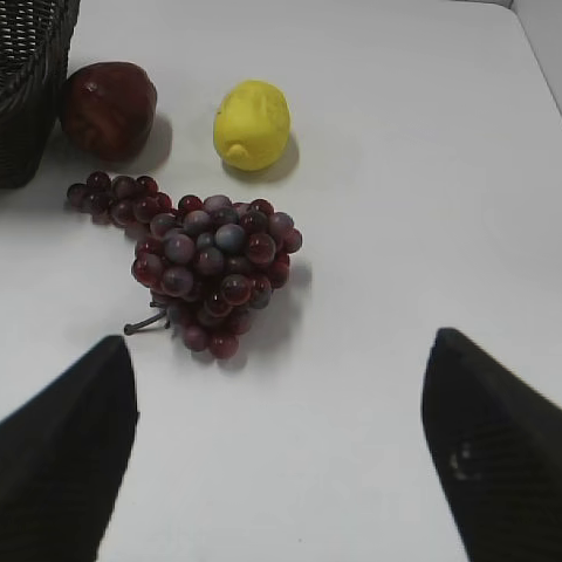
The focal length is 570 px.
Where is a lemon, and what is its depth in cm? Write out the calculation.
Pixel: (253, 124)
Edges: (252, 80), (252, 172)
Size in the image = 172 - 80 = 92 px
Real size ~ 7.4 cm
Depth = focal length * real size / size in the image = 570 * 7.4 / 92 = 45.8 cm
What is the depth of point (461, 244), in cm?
44.9
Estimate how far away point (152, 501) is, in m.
0.321
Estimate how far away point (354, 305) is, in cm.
40.9
